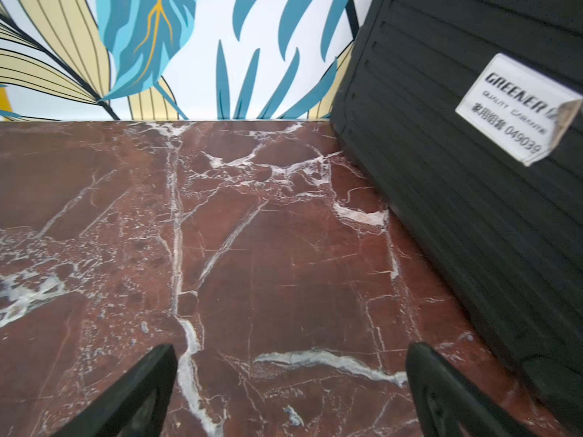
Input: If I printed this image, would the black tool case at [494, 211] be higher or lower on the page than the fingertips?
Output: Higher.
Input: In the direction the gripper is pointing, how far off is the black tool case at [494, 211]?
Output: 97 millimetres.
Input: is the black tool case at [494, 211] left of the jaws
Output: No.
